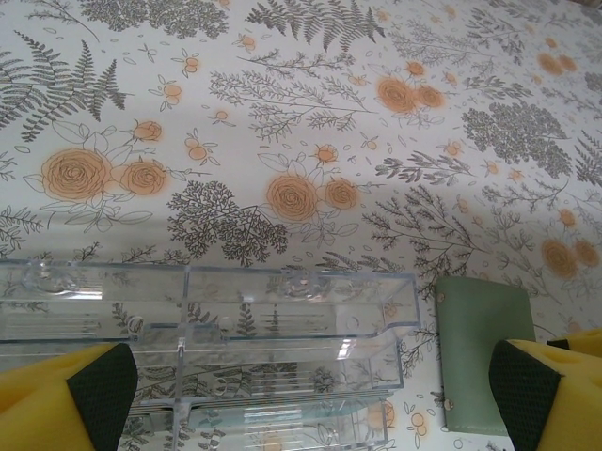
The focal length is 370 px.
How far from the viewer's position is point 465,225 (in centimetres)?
32.3

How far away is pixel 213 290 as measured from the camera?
0.23 m

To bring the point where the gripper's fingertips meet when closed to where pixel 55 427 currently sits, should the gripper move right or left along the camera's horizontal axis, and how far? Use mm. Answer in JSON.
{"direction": "left", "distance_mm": 48}

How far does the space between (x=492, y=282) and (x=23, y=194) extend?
13.11 inches

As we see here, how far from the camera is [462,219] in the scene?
0.33 metres

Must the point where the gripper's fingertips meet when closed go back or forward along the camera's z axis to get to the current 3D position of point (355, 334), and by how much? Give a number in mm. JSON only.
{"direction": "forward", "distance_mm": 136}

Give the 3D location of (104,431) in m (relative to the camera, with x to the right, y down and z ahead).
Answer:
(-0.045, 0.047, 0.083)

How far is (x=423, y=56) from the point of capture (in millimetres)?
410

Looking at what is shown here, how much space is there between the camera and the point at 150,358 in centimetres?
20.6

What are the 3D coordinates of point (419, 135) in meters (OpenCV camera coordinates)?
(0.111, -0.087, 0.353)

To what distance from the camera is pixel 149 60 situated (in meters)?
0.29

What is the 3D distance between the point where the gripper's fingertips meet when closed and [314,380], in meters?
0.15

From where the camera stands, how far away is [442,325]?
0.27 meters

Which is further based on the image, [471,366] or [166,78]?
[166,78]

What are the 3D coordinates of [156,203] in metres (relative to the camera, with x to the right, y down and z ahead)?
(-0.100, -0.015, 0.247)

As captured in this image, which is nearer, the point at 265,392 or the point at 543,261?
the point at 265,392

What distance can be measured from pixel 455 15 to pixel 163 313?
49.8 centimetres

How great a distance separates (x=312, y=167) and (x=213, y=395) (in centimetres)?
18.0

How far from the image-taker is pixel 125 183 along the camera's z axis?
0.807ft

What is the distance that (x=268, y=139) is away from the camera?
0.30 metres

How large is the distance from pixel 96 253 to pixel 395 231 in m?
0.21

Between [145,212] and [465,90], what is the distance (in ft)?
1.18

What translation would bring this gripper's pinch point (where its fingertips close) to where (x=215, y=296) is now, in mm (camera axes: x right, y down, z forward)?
(-58, 10, 140)

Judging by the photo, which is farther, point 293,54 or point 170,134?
point 293,54

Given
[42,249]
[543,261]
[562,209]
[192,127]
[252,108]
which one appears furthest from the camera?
[562,209]

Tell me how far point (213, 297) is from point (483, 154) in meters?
0.30

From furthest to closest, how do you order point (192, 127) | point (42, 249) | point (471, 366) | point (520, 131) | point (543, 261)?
point (520, 131)
point (543, 261)
point (192, 127)
point (471, 366)
point (42, 249)
